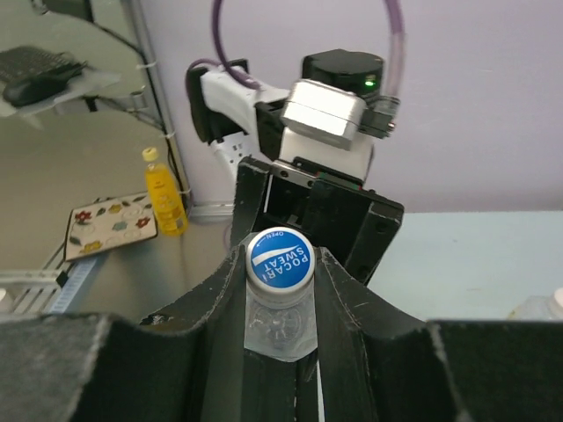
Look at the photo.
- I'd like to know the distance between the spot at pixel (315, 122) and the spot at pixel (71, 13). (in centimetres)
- approximately 55.1 cm
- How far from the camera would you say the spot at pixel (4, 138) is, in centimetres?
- approximately 92.8 cm
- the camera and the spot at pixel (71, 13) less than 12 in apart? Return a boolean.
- false
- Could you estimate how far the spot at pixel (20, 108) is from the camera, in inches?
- approximately 21.3 in
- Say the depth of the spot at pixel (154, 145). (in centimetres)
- approximately 84.0 cm
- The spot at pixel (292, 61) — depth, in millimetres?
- approximately 707 mm
